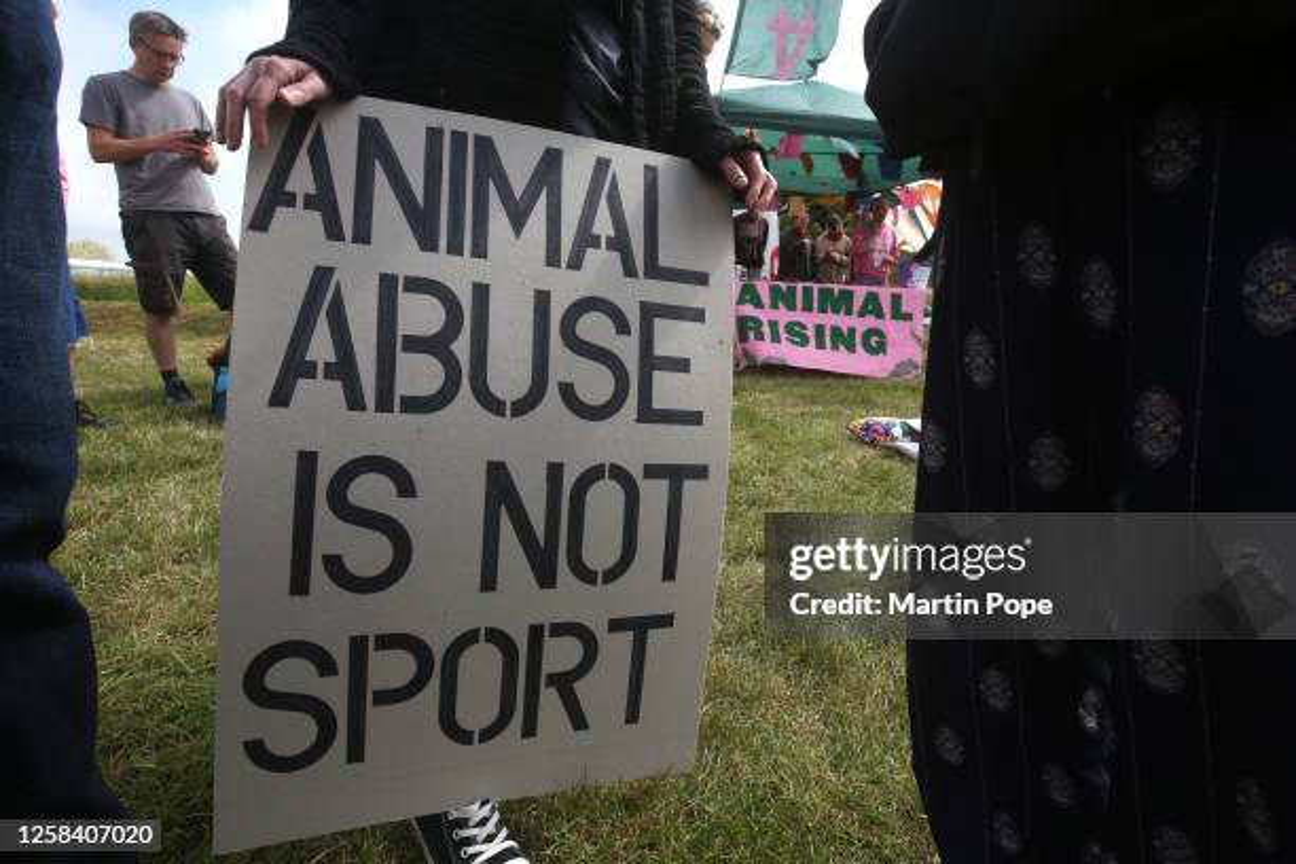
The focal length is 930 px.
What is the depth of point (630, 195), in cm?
208.4
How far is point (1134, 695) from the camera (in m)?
1.587
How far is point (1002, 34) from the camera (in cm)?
152.9
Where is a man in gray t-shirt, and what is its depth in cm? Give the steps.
Location: (162, 187)
Opposite edges: (136, 18), (191, 403)
Apparent span = sqrt((191 - 136)^2 + (403 - 18)^2) = 389 px
True span ≈ 201.1 cm
Depth = focal length * true span / apparent span = 930 * 201.1 / 389 = 480.8 cm
